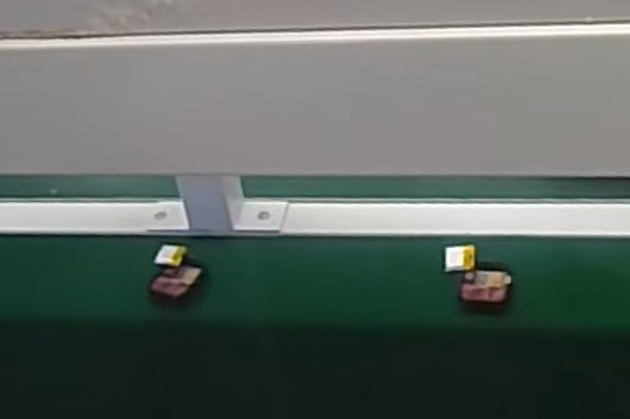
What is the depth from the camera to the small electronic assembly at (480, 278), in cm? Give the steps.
Edge pixels: (443, 253), (508, 302)
Real size parallel to the image plane ≈ 6.1 cm
Size in pixels = √((508 - 443)² + (302 - 253)²) = 81 px
Focal length ≈ 930 px
Depth = focal length × real size / size in pixels = 930 × 6.1 / 81 = 70.0 cm
